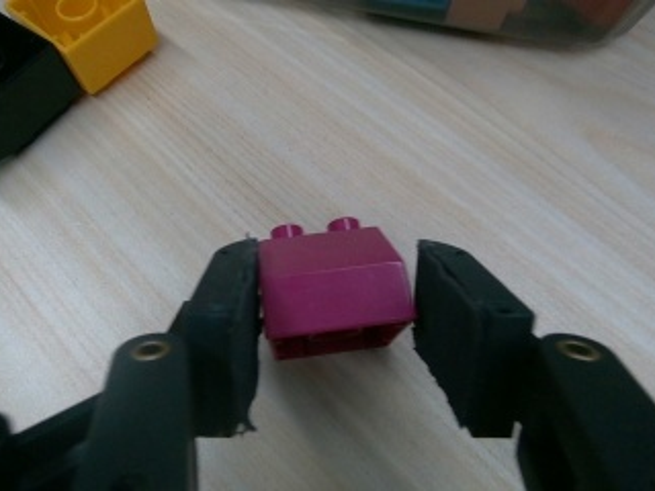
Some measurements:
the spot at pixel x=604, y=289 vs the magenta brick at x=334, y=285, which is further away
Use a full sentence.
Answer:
As for the spot at pixel x=604, y=289 and the magenta brick at x=334, y=285, the farther away is the spot at pixel x=604, y=289.
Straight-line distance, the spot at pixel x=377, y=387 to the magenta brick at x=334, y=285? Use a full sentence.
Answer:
distance from the spot at pixel x=377, y=387 to the magenta brick at x=334, y=285 is roughly 0.046 m
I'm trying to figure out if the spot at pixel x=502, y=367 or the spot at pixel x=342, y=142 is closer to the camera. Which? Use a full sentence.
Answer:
In this photo, of the spot at pixel x=502, y=367 and the spot at pixel x=342, y=142, the one closer to the camera is the spot at pixel x=502, y=367.
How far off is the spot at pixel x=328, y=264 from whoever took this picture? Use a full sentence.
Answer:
The picture puts the spot at pixel x=328, y=264 at a depth of 0.087 m.
